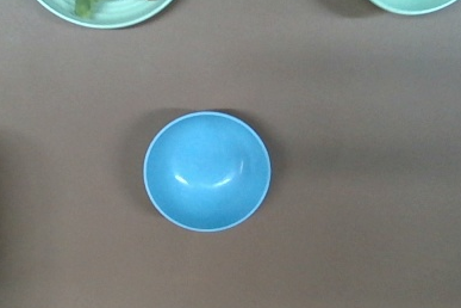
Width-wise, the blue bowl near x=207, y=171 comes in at 139 millimetres.
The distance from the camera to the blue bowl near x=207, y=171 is 543 millimetres.
